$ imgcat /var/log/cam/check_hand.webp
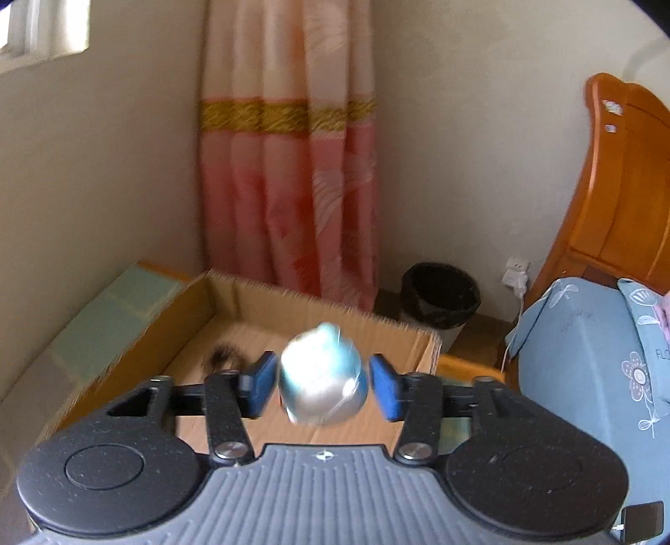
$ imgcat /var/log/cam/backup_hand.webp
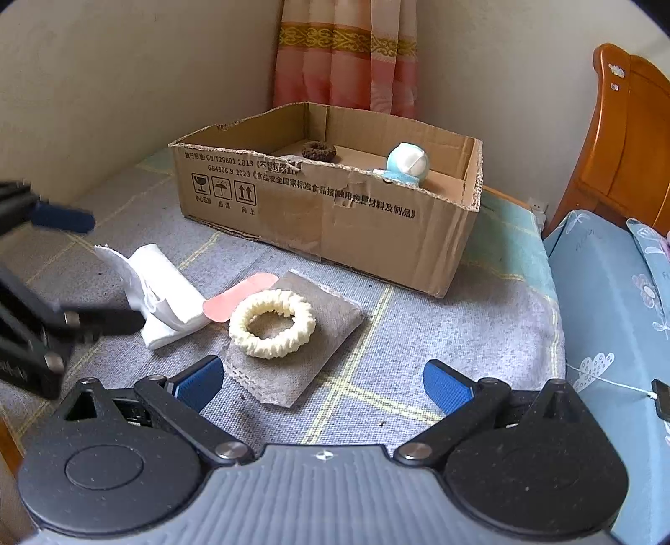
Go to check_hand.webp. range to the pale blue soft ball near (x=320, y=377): 112 millimetres.
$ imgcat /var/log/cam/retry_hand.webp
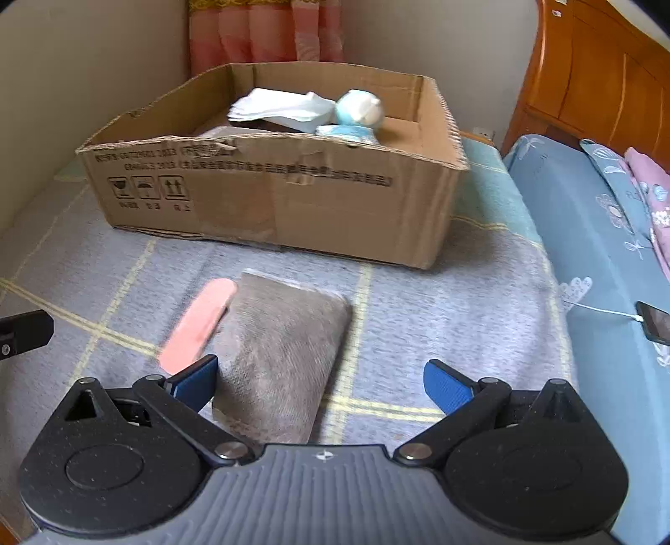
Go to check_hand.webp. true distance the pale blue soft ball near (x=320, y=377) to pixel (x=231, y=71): 577 millimetres.
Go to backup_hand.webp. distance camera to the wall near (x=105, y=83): 275 millimetres.
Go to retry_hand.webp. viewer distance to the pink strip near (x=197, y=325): 162 millimetres.
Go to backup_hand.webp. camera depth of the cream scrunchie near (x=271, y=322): 176 millimetres.
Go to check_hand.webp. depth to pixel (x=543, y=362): 652 millimetres.
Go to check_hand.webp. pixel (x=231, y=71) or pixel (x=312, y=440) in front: Pixel (x=312, y=440).
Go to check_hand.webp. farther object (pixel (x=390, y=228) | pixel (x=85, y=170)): Pixel (x=390, y=228).
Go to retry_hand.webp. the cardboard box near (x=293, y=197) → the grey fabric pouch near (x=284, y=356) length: 82 millimetres.
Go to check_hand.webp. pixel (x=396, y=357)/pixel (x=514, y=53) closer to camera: Pixel (x=396, y=357).
